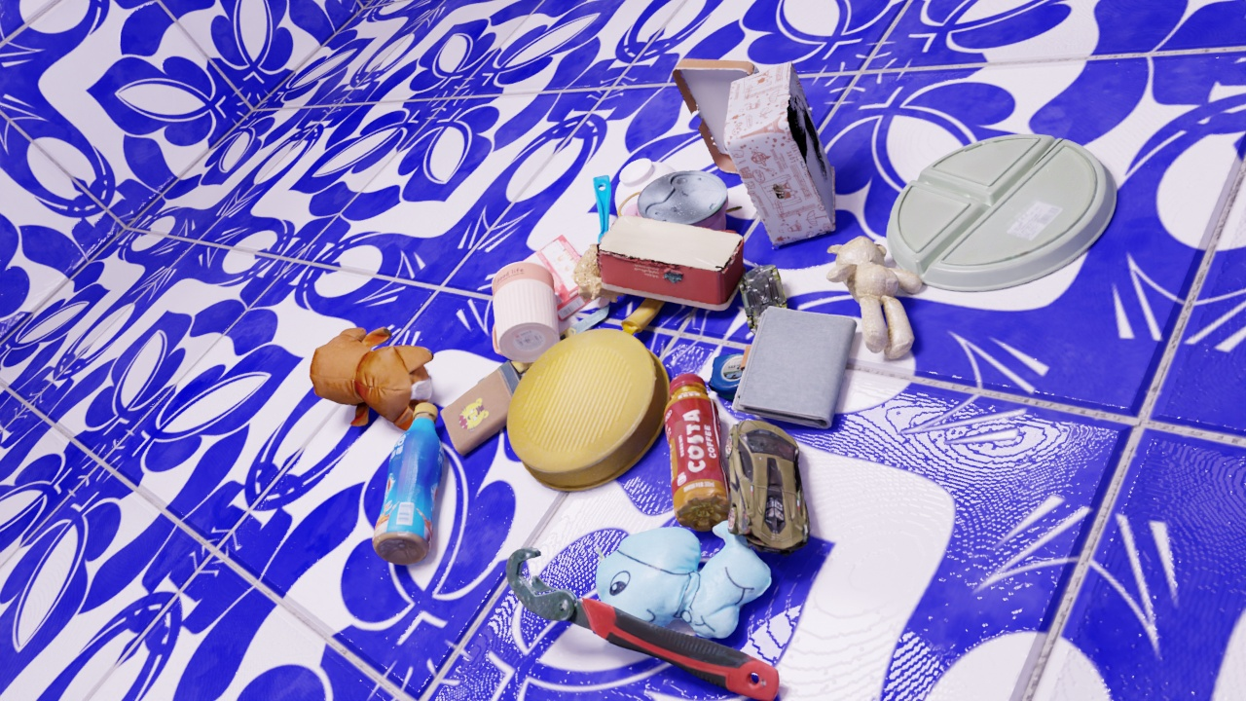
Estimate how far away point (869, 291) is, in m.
0.895
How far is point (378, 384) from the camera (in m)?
1.158
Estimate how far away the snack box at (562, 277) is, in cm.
125.0
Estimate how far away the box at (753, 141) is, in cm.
110.3
